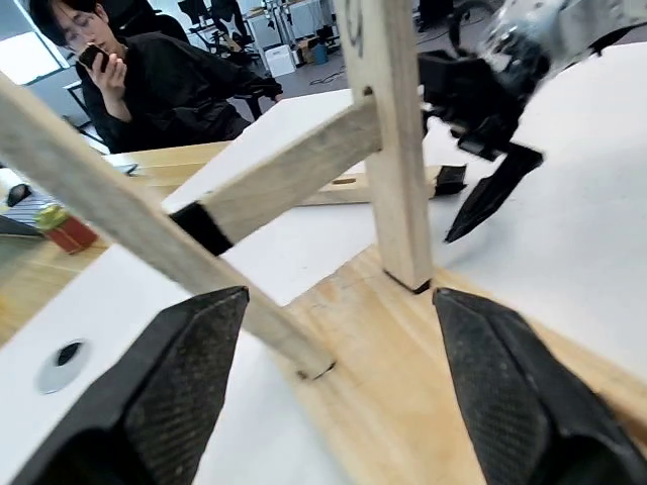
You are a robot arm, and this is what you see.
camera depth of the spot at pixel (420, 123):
0.163 m.
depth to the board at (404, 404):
0.178 m.
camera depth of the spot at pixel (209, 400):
0.074 m.
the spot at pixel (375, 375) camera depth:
0.194 m.
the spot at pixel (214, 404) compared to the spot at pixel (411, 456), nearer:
The spot at pixel (214, 404).
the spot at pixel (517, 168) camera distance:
0.226 m.
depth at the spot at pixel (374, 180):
0.198 m.
